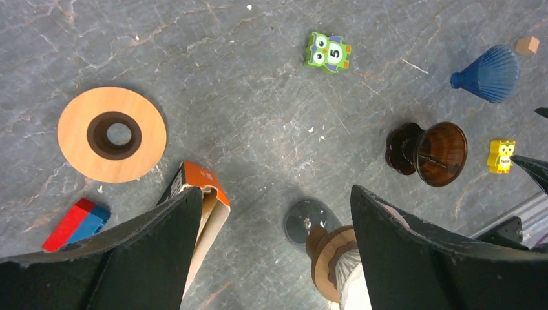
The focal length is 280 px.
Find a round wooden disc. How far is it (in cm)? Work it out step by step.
Position in the image: (111, 163)
Edges: (112, 87), (112, 182)
Size in pixels = 182 − 87 = 95 px
Physical size ≈ 11.8 cm
Depth = focal length × physical size / size in pixels = 280 × 11.8 / 95 = 34.8 cm
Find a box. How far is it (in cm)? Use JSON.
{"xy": [190, 179], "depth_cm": 30.0}
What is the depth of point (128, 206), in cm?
38.6
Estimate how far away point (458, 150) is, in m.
0.46
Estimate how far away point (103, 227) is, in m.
0.38
